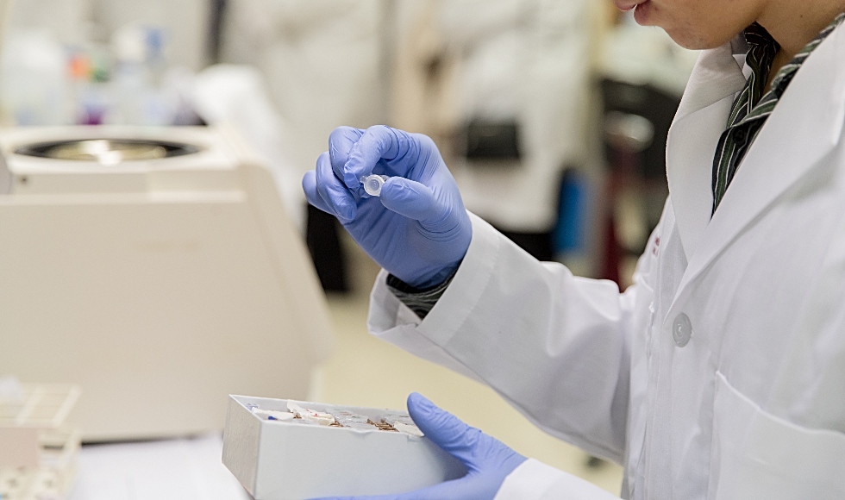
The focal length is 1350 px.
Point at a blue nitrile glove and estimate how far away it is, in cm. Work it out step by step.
Location: (403, 205)
Endpoints: (330, 138), (458, 264)
Size in the image = sqrt((458 - 330)^2 + (264 - 138)^2) = 180 px
True size ≈ 13.8 cm
Distance = focal length * true size / size in the image = 1350 * 13.8 / 180 = 103.5 cm
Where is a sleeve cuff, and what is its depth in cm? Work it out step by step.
Location: (418, 295)
Endpoints: (391, 290), (442, 295)
Size in the image = sqrt((442 - 391)^2 + (295 - 290)^2) = 51 px
True size ≈ 4.1 cm
Distance = focal length * true size / size in the image = 1350 * 4.1 / 51 = 108.5 cm
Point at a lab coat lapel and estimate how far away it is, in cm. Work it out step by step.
Location: (701, 139)
Endpoints: (687, 259), (718, 47)
Size in the image = sqrt((718 - 687)^2 + (259 - 47)^2) = 214 px
True size ≈ 15.9 cm
Distance = focal length * true size / size in the image = 1350 * 15.9 / 214 = 100.3 cm
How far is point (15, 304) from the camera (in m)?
1.126
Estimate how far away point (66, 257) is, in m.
1.132
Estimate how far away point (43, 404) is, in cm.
105.6
